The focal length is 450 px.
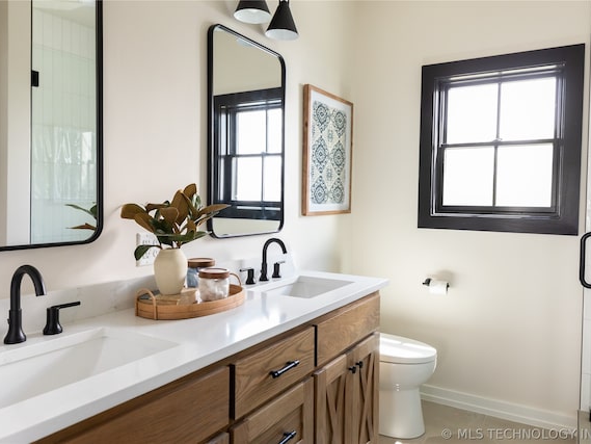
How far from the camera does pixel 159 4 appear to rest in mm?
1698

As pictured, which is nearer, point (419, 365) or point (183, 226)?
point (183, 226)

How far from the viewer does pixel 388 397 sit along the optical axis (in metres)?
2.49

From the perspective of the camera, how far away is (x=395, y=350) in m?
2.48

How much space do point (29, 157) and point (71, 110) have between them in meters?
0.20

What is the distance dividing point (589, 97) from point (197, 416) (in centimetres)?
252

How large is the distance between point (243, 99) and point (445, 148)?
141cm

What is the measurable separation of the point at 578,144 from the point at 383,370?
163 cm

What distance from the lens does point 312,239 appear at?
8.97 ft

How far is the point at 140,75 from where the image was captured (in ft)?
5.39

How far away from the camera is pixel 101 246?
5.03 feet

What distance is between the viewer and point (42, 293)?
113cm

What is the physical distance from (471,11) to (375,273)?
68.9 inches

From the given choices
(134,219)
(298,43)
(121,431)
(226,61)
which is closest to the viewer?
(121,431)

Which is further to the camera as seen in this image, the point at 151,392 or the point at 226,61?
the point at 226,61

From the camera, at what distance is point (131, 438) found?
37.1 inches

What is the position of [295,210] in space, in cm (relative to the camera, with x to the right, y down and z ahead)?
(0, -6, 258)

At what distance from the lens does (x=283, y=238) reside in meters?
2.48

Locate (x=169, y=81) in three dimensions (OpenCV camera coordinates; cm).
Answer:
(-48, -54, 176)

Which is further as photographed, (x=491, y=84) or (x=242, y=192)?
(x=491, y=84)

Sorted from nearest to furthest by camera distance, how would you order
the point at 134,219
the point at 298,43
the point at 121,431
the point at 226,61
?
the point at 121,431
the point at 134,219
the point at 226,61
the point at 298,43

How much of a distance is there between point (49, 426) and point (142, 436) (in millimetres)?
229

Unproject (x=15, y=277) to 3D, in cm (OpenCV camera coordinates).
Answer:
(-71, 14, 116)
